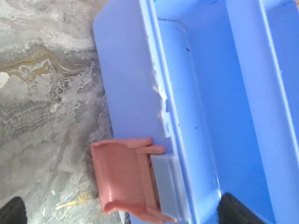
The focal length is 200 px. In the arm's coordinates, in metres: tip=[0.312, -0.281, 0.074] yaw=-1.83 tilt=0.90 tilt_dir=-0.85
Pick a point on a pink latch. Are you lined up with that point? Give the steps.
Pink latch: at (120, 176)
Going straight down, the gripper lands at: (69, 186)
Offset right in the image ≈ 0.024 m
Offset up in the image ≈ 0.007 m
Image right, in the arm's axes = (cos(yaw), sin(yaw)) = (cos(-1.83), sin(-1.83)) = (-0.256, -0.967)
Image up, in the arm's axes = (-sin(yaw), cos(yaw)) = (0.967, -0.256)
Move = offset right × image right + offset up × image up = 0.024 × (-0.256, -0.967) + 0.007 × (0.967, -0.256) = (0.001, -0.025) m
Target = tip + move = (0.312, -0.281) + (0.001, -0.025) = (0.313, -0.306) m
Distance to move = √(0.001² + (-0.025)²) = 0.025 m
Lined up (within 0.02 m)? 0.025 ≥ 0.02, so no
